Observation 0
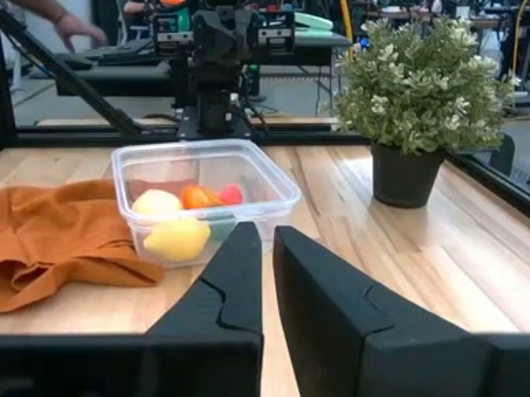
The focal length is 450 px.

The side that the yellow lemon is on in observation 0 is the left.
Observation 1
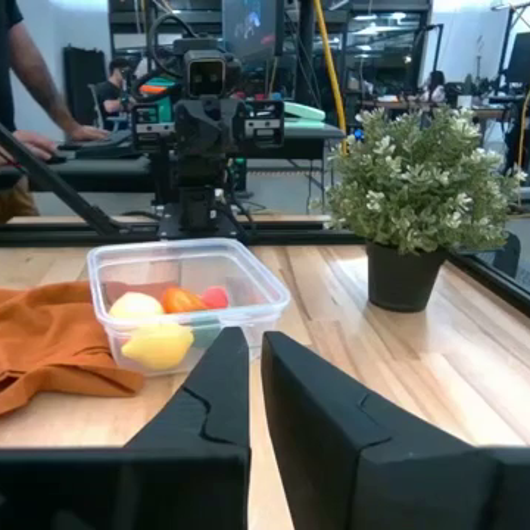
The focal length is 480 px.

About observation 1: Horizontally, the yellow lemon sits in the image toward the left.
